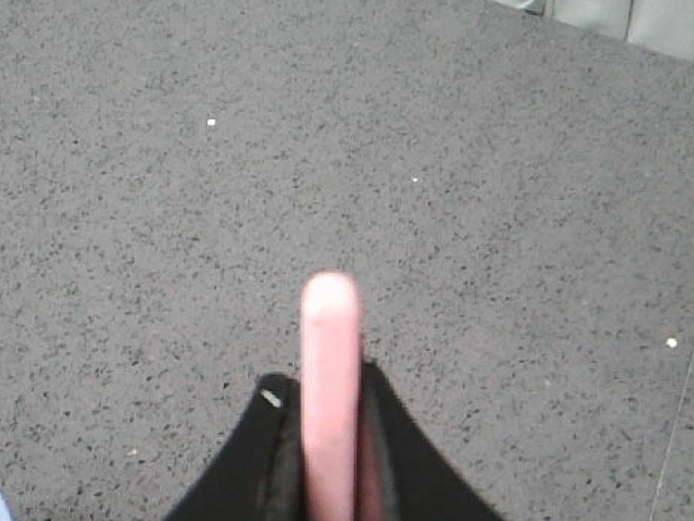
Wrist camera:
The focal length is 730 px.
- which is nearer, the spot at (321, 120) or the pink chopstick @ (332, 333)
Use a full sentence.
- Between the pink chopstick @ (332, 333) and the spot at (321, 120), the nearer to the camera turns out to be the pink chopstick @ (332, 333).
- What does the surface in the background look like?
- It is a grey surface covered with dark speckles and a few white spots.
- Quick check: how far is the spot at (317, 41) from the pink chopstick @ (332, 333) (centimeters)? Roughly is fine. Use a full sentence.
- Measured point to point, the spot at (317, 41) and the pink chopstick @ (332, 333) are 43 cm apart.
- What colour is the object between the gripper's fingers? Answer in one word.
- Pink
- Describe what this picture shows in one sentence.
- A dark gripper holds a blurry pink rod-shaped object with a rounded end above a speckled grey surface.
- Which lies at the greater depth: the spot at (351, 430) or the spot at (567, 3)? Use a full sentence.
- Of the spot at (351, 430) and the spot at (567, 3), the more remote from the camera is the spot at (567, 3).
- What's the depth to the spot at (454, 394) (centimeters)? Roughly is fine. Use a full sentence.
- The z-distance from the camera to the spot at (454, 394) is 33 cm.
